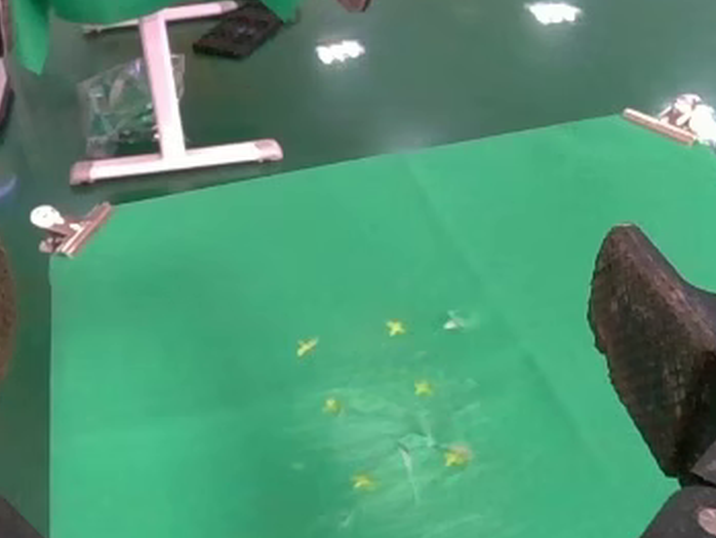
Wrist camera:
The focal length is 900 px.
> In this picture, how far from the camera is point (95, 261)?
Measured from the camera, point (95, 261) is 27.9 in away.
> What's the camera's distance to point (230, 58)?
The estimated depth of point (230, 58) from the camera is 90.3 in.
> Is point (460, 448) nearer the camera than point (64, 302) is?
Yes.
> How far off is point (472, 79) from whoever took this picture?
The distance from the camera to point (472, 79) is 87.0 in.
> Work out how far point (618, 93) is from the camera's viewpoint.
In this image, the depth of point (618, 93) is roughly 84.9 in.
> Estimate depth: point (247, 417).
Point (247, 417) is at a depth of 23.2 in.
> how far between point (472, 79) and point (230, 58)
distance from point (472, 79) to point (230, 58) is roughly 24.4 in
